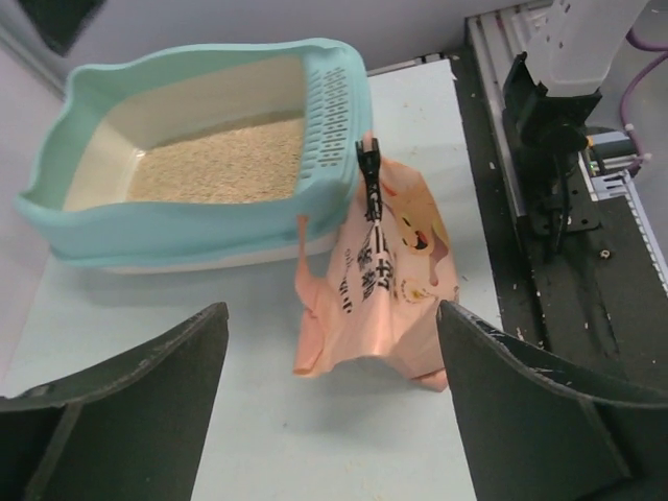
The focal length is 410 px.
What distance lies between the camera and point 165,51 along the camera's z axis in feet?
1.88

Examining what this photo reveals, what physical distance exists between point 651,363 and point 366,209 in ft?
1.02

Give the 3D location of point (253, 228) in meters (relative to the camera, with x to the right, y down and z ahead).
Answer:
(-0.097, -0.030, 0.455)

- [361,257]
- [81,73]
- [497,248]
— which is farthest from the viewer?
[81,73]

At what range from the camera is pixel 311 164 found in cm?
48.0

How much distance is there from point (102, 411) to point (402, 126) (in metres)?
0.59

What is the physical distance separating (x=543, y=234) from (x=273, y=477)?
1.323ft

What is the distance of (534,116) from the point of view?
386 millimetres

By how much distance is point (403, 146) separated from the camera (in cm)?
58.5

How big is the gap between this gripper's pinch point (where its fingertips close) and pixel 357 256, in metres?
0.21

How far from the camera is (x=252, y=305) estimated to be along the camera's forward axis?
0.54 m

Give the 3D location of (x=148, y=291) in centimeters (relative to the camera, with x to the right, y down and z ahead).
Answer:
(-28.1, 5.4, 59.3)

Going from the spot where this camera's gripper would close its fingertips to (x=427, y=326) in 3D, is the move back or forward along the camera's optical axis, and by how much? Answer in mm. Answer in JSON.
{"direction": "forward", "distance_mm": 203}

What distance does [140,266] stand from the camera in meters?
0.51

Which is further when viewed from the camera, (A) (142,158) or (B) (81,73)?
(A) (142,158)

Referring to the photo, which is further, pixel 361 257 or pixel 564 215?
pixel 564 215

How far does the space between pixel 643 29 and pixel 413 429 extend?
0.61 meters

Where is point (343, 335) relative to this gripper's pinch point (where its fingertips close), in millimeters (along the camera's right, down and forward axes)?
(5, 48, 182)

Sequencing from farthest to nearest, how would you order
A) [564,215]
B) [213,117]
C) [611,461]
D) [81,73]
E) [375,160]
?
[213,117] > [81,73] > [564,215] > [375,160] > [611,461]

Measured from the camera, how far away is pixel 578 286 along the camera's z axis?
1.429 feet

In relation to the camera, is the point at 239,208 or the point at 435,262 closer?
the point at 435,262

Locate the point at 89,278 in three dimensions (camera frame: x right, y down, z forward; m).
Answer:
(-0.399, 0.036, 0.639)

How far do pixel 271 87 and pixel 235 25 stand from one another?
143 mm

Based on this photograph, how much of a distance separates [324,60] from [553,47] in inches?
11.83

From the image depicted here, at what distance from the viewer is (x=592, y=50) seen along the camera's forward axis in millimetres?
331

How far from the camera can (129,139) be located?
70.7 cm

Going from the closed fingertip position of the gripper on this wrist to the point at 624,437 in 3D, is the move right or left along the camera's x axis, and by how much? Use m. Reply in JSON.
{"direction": "right", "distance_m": 0.038}
